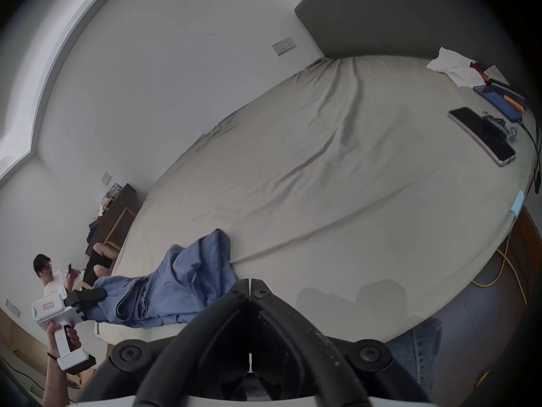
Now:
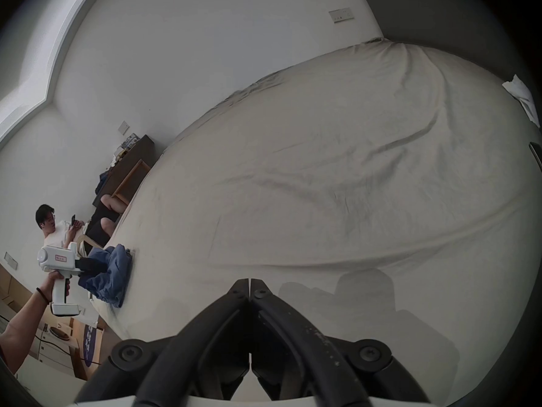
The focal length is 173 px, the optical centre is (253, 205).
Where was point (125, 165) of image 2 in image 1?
[112, 214]
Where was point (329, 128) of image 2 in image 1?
[256, 168]
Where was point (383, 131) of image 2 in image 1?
[289, 161]
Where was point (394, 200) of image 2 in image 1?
[284, 211]
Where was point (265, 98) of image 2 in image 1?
[222, 143]
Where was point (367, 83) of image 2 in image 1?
[293, 116]
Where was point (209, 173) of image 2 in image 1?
[182, 214]
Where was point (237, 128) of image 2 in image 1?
[201, 174]
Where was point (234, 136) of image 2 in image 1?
[198, 181]
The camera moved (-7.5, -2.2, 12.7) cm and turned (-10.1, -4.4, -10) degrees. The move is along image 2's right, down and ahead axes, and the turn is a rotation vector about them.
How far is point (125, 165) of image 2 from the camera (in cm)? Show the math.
In image 1: (112, 214)
Lens distortion: too large to triangulate
Depth by eye ≈ 122.4 cm
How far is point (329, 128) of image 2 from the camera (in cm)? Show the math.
In image 1: (256, 168)
Lens distortion: too large to triangulate
Depth by eye ≈ 27.4 cm
